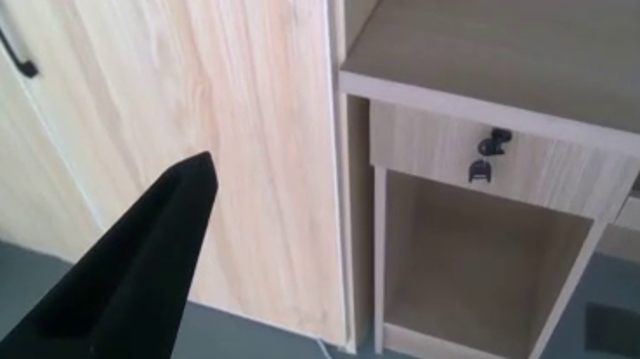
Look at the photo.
The spot at pixel (x=542, y=358) sits 99.3 centimetres from the camera.
The distance from the camera to the spot at pixel (x=467, y=91) comes out to 52.5 centimetres.
The nearer to the camera, of the spot at pixel (x=583, y=212) and the spot at pixel (x=507, y=313), is the spot at pixel (x=583, y=212).
The camera sees the spot at pixel (x=392, y=87) at a depth of 54.2 centimetres.
The estimated distance from the spot at pixel (x=467, y=91) to the spot at pixel (x=392, y=87) is 7.0 centimetres.
The camera sees the spot at pixel (x=241, y=91) at a depth of 62.3 centimetres.
Between the spot at pixel (x=583, y=212) and the spot at pixel (x=241, y=91), the distance is 38.5 centimetres.
The distance separating the spot at pixel (x=542, y=358) and the spot at pixel (x=507, y=313) is roughly 13.5 centimetres.
